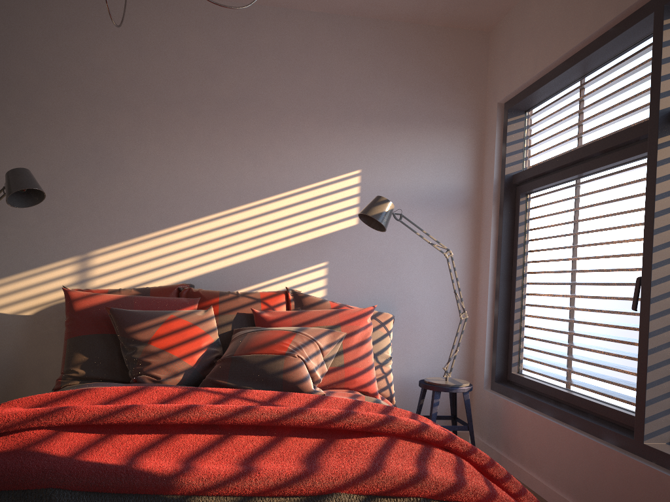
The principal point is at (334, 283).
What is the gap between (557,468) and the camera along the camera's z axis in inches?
116

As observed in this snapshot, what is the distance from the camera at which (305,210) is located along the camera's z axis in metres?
3.92

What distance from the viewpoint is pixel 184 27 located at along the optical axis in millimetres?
3804

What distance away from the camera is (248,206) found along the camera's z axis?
3.86 meters

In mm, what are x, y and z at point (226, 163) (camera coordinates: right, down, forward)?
(-719, -791, 3844)

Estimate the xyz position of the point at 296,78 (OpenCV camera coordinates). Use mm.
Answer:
(-258, -1383, 3911)

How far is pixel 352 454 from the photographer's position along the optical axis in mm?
1847

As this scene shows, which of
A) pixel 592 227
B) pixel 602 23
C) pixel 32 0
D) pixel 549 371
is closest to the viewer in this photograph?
pixel 602 23

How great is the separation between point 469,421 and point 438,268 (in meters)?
1.08

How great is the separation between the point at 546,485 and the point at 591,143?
179cm

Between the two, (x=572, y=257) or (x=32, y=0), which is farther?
(x=32, y=0)

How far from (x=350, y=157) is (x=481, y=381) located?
177cm

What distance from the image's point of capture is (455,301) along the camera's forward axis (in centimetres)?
407

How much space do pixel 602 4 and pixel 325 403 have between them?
227 centimetres

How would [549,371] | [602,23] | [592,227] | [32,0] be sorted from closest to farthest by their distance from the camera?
1. [602,23]
2. [592,227]
3. [549,371]
4. [32,0]

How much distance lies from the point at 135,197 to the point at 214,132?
67cm

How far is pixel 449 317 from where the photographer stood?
4067 mm

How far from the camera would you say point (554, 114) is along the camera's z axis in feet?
11.5

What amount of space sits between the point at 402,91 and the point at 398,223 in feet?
3.01

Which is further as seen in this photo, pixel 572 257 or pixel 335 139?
pixel 335 139

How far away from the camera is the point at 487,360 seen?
12.8 feet

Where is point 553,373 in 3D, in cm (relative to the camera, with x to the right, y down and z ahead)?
(127, 53, 336)

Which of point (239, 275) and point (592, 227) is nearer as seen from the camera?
point (592, 227)
